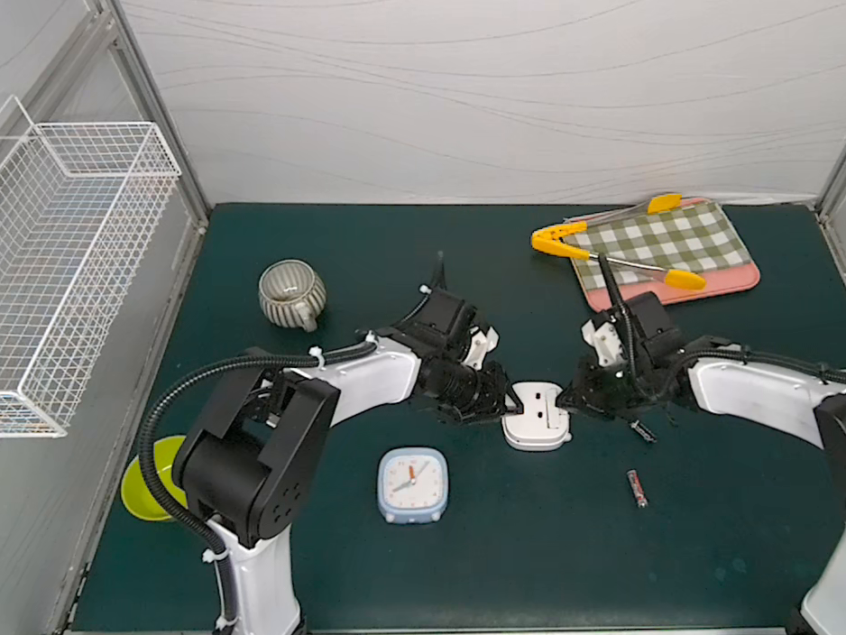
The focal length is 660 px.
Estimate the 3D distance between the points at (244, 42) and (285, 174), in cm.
25.9
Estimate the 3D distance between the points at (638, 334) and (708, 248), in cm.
46.9
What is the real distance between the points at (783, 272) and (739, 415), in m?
0.57
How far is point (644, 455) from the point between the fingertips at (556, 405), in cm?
14.6
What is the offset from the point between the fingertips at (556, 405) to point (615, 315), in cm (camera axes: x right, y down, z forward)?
5.5, -13.8, -14.5
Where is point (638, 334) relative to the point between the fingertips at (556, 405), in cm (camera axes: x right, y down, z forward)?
7.8, -11.7, -16.2
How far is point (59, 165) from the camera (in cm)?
81.1
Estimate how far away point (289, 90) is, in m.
1.06
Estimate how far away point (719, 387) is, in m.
0.65
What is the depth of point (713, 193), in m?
1.26
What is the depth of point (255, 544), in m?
0.51
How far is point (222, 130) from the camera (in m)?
1.13
